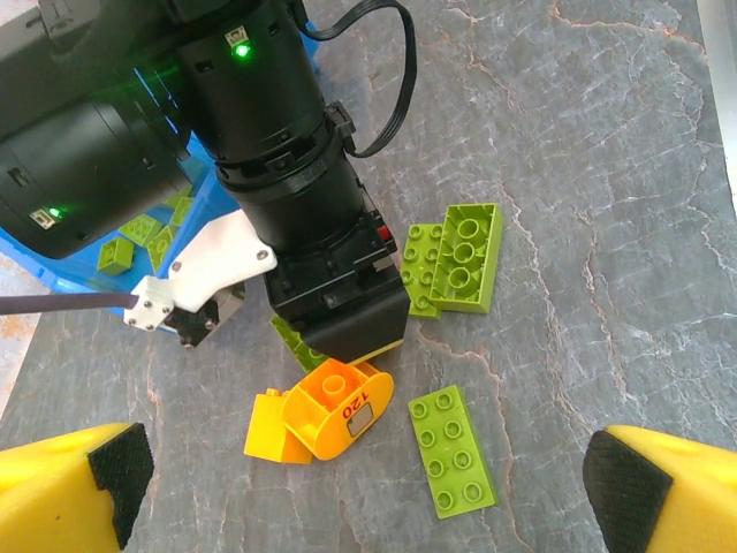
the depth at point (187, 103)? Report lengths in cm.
16cm
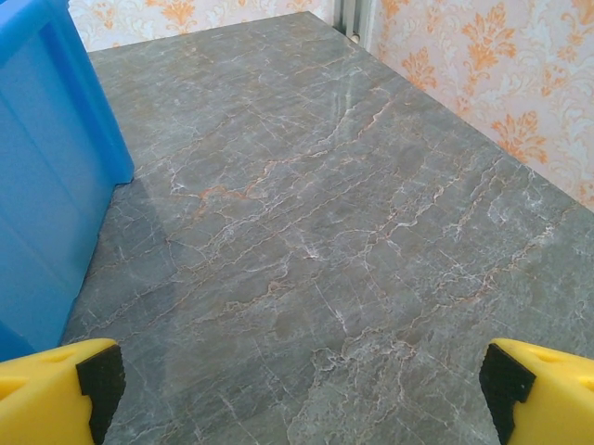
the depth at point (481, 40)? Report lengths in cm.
31cm
